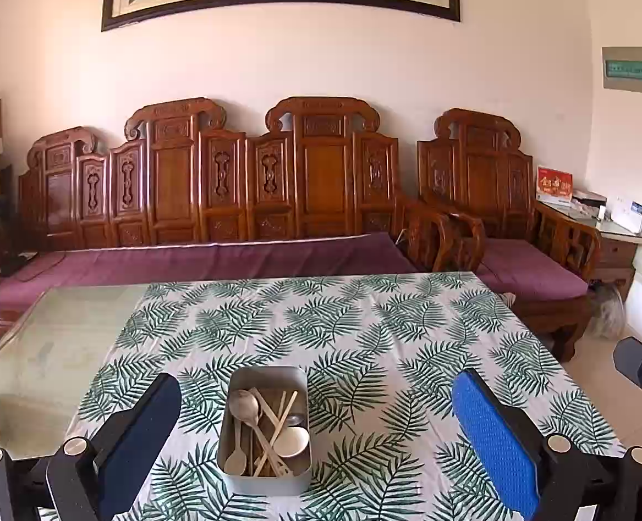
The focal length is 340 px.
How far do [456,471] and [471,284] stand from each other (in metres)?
0.629

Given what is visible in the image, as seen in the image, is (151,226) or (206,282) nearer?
(206,282)

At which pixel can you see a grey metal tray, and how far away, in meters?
[264,481], 0.342 meters

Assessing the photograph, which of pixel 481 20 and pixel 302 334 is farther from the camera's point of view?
pixel 481 20

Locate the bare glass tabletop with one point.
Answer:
(60, 344)

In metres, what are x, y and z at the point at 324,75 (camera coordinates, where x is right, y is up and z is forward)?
(0.017, 0.872, 1.424)

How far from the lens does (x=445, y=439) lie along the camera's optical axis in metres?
0.445

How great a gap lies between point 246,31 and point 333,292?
130.2cm

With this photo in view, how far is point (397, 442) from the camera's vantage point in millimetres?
447

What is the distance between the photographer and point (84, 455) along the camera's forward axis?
0.060 meters

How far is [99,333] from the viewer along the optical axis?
2.168 feet

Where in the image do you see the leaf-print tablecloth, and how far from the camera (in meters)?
[373,344], 0.672 meters

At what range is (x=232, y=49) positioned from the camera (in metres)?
1.334

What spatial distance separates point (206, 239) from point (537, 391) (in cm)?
142.4

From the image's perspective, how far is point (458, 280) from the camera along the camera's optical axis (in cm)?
94.2

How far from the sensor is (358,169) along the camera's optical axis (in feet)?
4.988

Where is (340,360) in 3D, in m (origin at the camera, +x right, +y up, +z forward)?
(0.037, -0.190, 0.627)

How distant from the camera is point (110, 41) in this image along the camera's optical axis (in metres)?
1.210

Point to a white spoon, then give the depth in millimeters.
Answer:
(294,441), 430 millimeters

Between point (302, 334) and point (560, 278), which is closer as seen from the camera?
point (302, 334)
